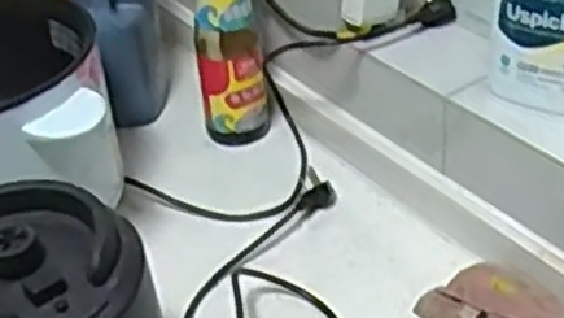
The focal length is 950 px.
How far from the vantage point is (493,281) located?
77.4 centimetres

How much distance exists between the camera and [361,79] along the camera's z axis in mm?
932

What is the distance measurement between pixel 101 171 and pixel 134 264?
0.895ft

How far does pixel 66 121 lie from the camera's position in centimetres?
80.5

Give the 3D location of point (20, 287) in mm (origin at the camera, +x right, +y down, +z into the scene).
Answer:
(-163, 80, 594)

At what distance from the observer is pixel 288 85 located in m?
0.997

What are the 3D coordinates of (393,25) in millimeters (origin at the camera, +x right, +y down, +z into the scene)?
(108, -129, 918)

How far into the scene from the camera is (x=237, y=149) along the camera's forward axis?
3.299 feet

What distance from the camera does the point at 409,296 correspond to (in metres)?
0.823

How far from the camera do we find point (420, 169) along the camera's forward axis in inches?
35.55

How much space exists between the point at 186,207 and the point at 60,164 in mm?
165

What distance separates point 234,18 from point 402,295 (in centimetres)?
32.2

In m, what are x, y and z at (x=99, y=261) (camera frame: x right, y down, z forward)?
(-0.113, 0.063, 0.592)

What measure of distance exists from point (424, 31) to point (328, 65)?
0.329 ft

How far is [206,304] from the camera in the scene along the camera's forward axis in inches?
32.79

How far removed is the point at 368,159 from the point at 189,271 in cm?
22.2

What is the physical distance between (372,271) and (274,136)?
223mm

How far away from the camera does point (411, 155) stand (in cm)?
91.8
